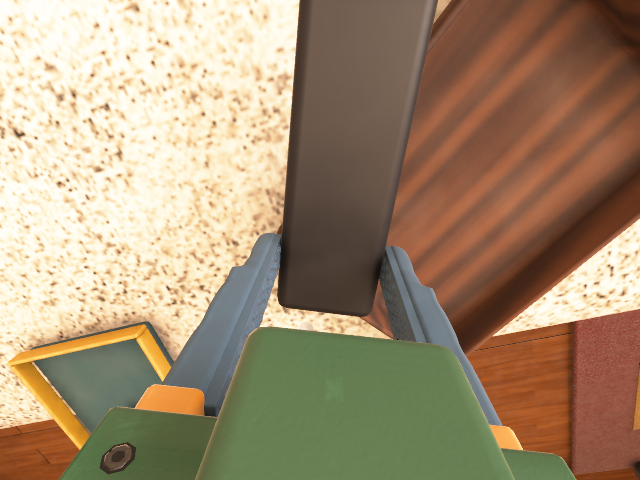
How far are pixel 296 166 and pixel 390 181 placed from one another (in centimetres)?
4.0

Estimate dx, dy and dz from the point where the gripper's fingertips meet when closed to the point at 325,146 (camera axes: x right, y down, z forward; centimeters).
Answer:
(-0.3, -4.6, -3.2)

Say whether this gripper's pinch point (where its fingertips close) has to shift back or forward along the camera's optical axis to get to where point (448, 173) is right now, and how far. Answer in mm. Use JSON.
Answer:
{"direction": "forward", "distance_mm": 48}

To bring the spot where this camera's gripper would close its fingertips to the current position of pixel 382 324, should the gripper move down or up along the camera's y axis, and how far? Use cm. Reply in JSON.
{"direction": "down", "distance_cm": 5.2}

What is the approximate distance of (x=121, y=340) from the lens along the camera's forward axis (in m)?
0.260

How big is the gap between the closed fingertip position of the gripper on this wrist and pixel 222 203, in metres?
0.106

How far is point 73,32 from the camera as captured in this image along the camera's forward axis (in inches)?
7.75

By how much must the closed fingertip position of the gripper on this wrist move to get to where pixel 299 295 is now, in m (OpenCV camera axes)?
(-0.016, 0.020, -0.004)

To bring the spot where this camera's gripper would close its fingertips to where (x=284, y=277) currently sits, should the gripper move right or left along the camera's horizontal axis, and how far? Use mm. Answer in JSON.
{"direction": "left", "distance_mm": 23}

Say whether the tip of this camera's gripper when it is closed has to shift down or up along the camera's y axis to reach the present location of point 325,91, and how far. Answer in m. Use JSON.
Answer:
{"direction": "up", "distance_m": 0.065}

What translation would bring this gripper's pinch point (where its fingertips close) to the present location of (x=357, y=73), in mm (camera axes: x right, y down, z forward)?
(9, -70, -43)

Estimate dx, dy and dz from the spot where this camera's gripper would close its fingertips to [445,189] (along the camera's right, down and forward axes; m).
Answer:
(0.078, -0.041, 0.053)

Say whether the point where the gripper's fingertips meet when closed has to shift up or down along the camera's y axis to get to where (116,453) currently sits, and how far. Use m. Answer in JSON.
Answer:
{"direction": "down", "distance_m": 0.025}

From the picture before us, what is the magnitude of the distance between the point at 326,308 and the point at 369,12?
126 mm

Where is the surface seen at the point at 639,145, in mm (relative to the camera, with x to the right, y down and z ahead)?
(196, -58, 205)

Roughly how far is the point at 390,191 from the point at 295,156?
4.3 centimetres

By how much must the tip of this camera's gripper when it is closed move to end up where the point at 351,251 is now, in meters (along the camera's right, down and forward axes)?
(0.009, -0.002, -0.014)

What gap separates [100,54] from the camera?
0.659 feet

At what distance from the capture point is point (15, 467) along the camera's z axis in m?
1.926

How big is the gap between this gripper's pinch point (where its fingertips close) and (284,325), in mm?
130
